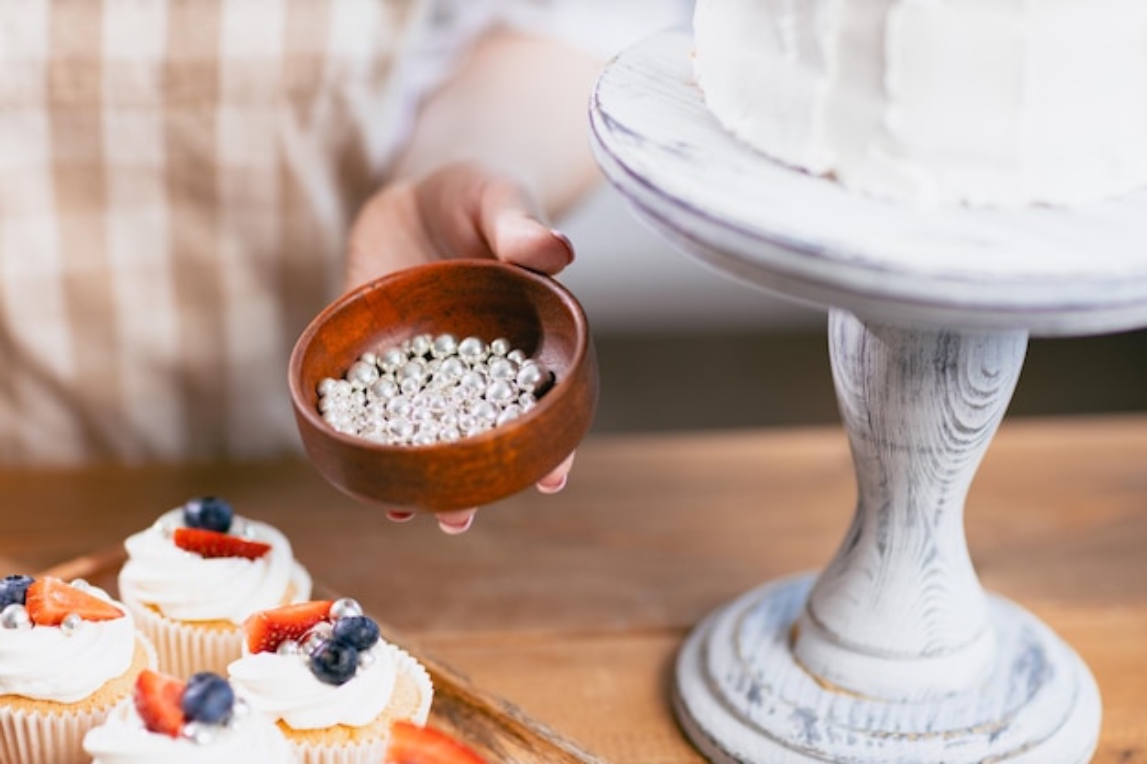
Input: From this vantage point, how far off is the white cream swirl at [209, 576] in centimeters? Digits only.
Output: 76.9
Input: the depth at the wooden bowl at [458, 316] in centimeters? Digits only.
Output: 70.8
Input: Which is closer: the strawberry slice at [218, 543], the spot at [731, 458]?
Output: strawberry slice at [218, 543]
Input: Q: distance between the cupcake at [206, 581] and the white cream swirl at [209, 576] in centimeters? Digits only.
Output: 0.3
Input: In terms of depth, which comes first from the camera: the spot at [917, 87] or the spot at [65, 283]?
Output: spot at [917, 87]
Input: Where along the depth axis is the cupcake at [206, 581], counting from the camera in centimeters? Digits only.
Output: 76.7
